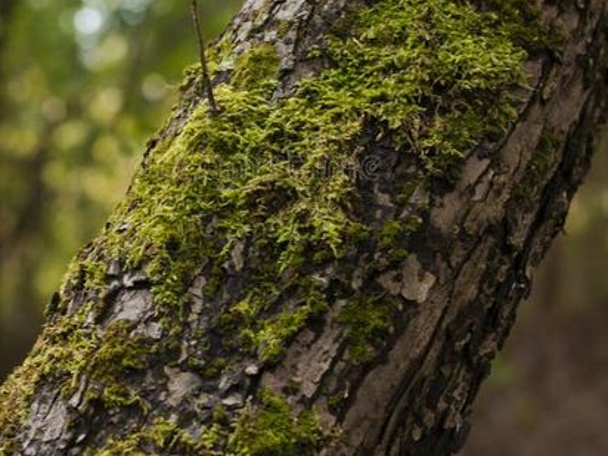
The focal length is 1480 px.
<question>How much distance lies between the moss clump at x=270, y=452 and the small twig at x=204, y=61, point to point, in millimeters?</question>
<answer>262 mm</answer>
<question>Say whether the small twig at x=204, y=61 is located less than 2000 mm from the camera that shot this. Return a boolean.</question>
<answer>true</answer>
<question>Estimate how far from the lens the moss clump at x=270, y=452 is. (Unit: millimeters)</question>
<answer>892 mm</answer>
<question>Judging from the image, how far is the spot at pixel x=316, y=145 from the spot at pixel x=121, y=260, in millimeters?</question>
<answer>149 mm</answer>
<question>camera to the spot at pixel x=316, y=145 distance pls
(Unit: millimeters)</question>
<answer>978 mm</answer>
